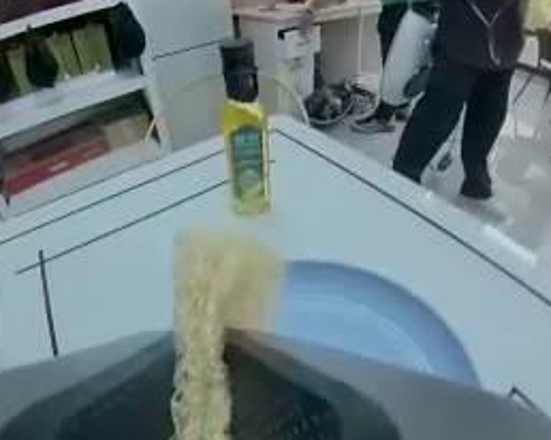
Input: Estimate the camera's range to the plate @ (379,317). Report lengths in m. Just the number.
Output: 0.288
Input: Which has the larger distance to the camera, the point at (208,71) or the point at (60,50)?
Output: point at (208,71)
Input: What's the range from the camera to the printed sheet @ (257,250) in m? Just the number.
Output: no printed sheet visible
